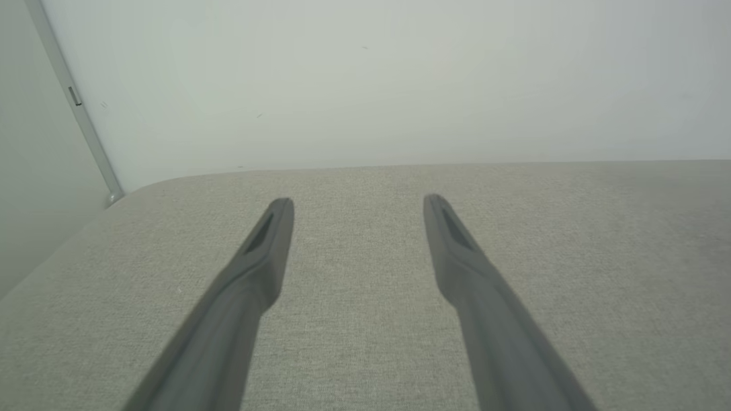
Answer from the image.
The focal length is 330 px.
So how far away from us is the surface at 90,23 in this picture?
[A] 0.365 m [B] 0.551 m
B
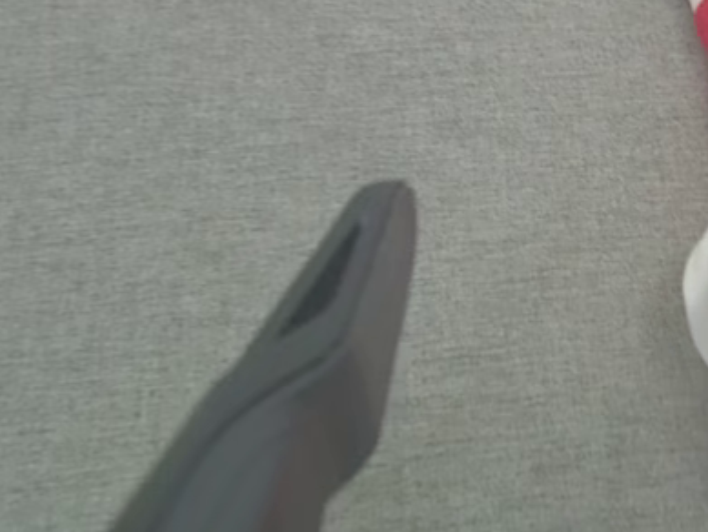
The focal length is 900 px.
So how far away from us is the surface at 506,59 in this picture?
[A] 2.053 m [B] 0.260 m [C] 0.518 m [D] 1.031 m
B
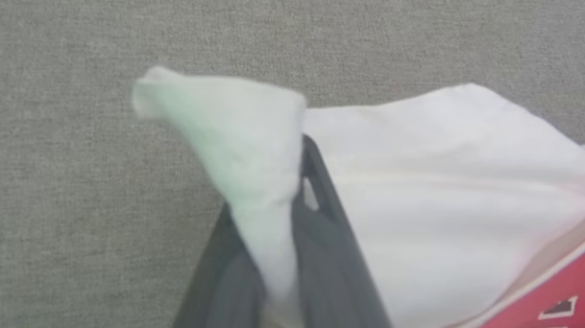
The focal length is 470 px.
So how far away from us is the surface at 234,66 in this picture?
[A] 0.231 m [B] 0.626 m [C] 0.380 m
A
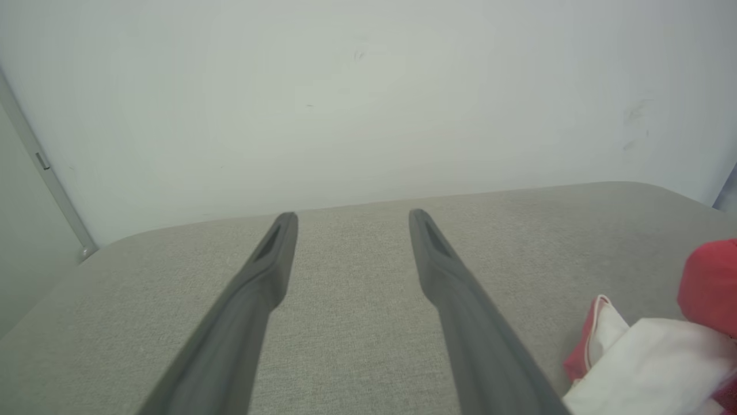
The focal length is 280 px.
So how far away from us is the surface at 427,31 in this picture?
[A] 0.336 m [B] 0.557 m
B
